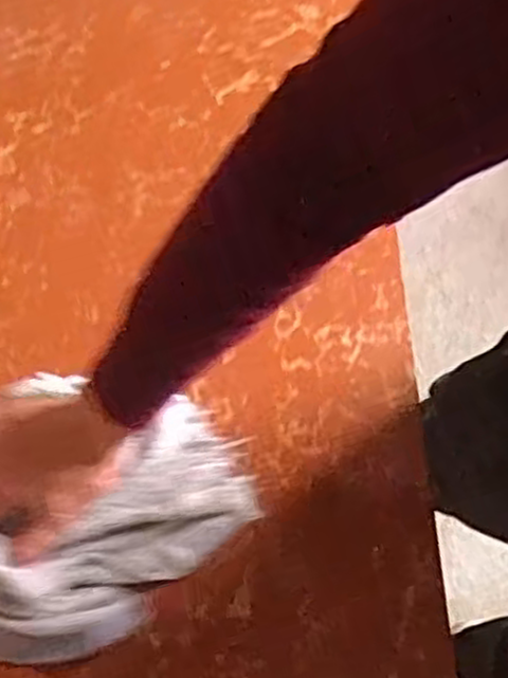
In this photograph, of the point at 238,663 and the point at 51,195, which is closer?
the point at 238,663

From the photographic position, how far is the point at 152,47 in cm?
71.7

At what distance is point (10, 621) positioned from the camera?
484 millimetres

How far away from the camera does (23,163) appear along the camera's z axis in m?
0.66

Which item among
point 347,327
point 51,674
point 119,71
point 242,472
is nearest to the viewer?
point 51,674

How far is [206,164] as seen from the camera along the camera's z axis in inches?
26.30

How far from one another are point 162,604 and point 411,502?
18.3 cm

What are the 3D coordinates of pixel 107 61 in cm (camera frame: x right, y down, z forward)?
(-12.4, -22.7, 70.7)

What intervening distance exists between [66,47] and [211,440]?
370mm

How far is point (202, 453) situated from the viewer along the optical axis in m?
0.55

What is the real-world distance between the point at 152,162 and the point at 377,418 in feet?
0.91

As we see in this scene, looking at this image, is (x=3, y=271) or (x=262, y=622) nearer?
(x=262, y=622)

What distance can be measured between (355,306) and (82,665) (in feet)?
1.06

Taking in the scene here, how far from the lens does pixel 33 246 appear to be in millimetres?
621

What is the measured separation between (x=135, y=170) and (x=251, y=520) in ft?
0.99

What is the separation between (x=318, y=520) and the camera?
54.0 centimetres

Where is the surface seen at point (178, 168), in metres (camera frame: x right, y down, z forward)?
(-0.061, -0.132, 0.663)

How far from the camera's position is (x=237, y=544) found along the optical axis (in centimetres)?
52.8

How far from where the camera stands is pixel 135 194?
652mm

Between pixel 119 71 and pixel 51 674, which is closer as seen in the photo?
pixel 51 674

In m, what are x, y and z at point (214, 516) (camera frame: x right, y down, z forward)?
(-0.027, 0.121, 0.533)

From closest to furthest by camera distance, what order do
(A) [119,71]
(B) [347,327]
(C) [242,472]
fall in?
(C) [242,472]
(B) [347,327]
(A) [119,71]

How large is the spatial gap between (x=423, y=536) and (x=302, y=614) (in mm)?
99
